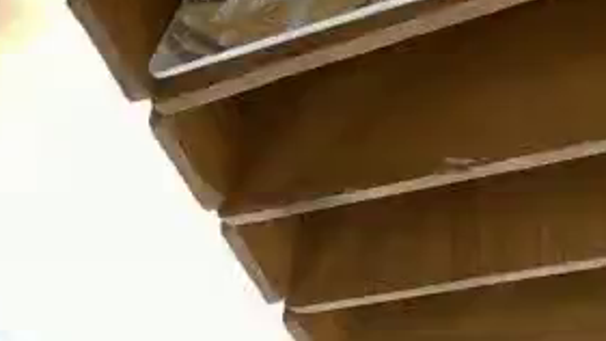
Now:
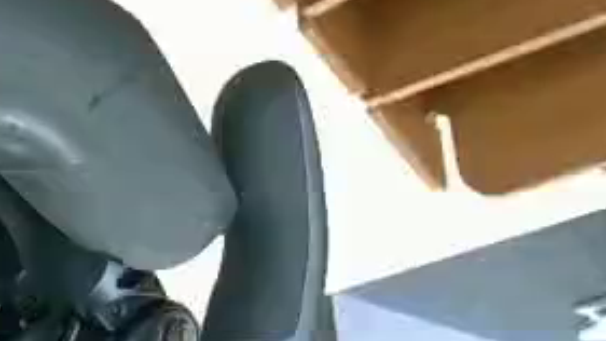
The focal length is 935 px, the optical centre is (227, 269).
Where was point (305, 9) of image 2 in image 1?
[292, 307]
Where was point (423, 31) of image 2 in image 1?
out of view
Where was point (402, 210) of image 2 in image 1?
out of view
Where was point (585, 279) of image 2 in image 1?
out of view
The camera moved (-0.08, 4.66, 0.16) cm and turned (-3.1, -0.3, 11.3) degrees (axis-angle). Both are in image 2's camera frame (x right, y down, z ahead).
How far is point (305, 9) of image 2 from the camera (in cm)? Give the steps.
Match in image 1: (292, 307)
Lens distortion: small
With the camera's turn undone = (292, 307) rotated by (3.1, 0.3, -11.3) degrees = (298, 243)
Parallax in y = 243 - 9 = 234 px
Pixels from centre = 243 - 269 = -26 px
Depth = (focal length · move down - pixels from centre · move ahead) / parallax = (935 · 4.66 - (-26) · 0.16) / 234 = (4357.1 - (-4.16)) / 234 = 4361.26 / 234 = 18.6 cm
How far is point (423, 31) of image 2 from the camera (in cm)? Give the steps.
Match in image 1: out of view, so can't triangulate
Depth by eye ≈ 19.4 cm
